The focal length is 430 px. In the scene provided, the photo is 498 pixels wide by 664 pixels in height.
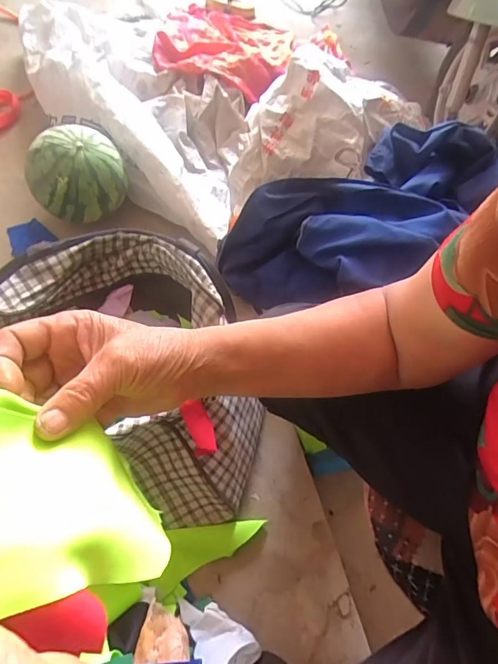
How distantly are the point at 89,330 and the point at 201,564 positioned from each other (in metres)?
0.462

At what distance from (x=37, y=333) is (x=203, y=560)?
469 mm

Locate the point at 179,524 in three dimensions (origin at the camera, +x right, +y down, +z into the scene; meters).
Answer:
(-0.094, 0.262, 0.590)

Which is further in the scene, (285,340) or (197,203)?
(197,203)

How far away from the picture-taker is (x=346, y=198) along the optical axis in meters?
0.685

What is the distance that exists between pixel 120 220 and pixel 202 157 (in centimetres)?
21.8

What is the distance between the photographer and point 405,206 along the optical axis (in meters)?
0.644

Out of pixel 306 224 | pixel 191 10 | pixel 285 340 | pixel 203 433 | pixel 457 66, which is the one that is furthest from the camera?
pixel 191 10

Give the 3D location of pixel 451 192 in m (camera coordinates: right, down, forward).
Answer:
(0.346, -0.239, 0.740)

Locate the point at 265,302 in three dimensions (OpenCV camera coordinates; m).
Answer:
(0.029, -0.050, 0.747)

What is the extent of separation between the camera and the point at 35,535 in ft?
0.649

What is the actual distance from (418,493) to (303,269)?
1.325 feet

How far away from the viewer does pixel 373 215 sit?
65.6cm

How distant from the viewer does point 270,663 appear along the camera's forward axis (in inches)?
18.90

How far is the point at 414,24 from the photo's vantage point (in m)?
1.078

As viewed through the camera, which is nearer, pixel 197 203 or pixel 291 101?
pixel 291 101

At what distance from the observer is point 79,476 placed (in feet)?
0.745

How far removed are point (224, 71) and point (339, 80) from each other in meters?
0.306

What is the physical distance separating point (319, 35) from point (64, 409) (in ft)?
4.745

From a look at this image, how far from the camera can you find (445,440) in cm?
37.6

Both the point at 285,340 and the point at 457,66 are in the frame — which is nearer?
the point at 285,340

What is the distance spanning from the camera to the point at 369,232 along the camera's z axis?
638 millimetres

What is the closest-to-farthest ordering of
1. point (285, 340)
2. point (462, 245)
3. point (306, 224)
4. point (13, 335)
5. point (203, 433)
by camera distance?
1. point (13, 335)
2. point (462, 245)
3. point (285, 340)
4. point (203, 433)
5. point (306, 224)
